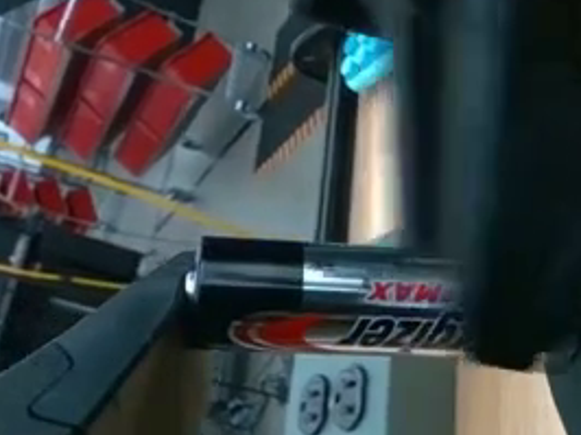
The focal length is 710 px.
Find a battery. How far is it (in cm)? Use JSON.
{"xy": [291, 296], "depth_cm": 8.3}
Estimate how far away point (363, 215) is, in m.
0.508
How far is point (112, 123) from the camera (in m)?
4.031
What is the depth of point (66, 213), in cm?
385.1
